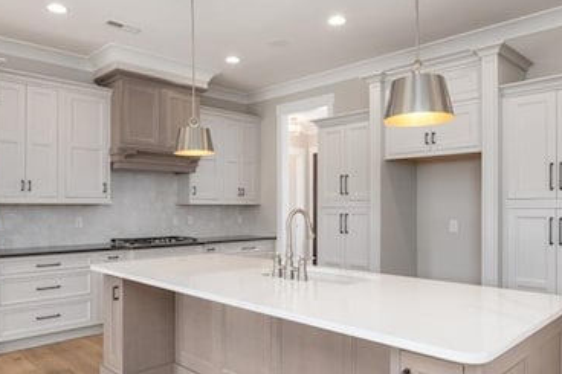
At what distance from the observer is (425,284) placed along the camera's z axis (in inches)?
96.8

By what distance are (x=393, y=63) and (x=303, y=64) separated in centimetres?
100

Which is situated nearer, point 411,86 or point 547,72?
point 411,86

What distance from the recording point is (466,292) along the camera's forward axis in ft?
7.37

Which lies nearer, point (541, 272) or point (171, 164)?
point (541, 272)

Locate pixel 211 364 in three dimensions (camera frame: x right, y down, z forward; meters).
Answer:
(-0.45, 1.15, 3.03)

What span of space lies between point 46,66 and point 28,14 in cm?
98

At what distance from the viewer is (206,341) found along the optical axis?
309cm

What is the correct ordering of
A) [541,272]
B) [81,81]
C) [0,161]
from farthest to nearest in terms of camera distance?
[81,81], [0,161], [541,272]

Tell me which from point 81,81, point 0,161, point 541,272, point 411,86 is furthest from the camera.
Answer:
point 81,81

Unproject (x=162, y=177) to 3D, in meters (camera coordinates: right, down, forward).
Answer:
(-1.43, -0.10, 5.75)

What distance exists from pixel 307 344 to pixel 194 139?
1.54m

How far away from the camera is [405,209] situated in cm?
471

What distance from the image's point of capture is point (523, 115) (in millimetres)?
3645

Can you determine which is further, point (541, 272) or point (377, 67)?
point (377, 67)

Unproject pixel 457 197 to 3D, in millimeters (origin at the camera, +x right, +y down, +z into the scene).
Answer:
(1657, 107, 4529)

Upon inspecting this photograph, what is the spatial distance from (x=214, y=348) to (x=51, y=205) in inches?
108

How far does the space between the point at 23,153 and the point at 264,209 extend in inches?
121

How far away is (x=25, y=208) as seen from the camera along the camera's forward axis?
15.2ft

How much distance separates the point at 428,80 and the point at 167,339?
8.06ft

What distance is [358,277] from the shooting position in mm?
2692

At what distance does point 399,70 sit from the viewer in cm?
447

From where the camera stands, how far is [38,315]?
13.8 ft
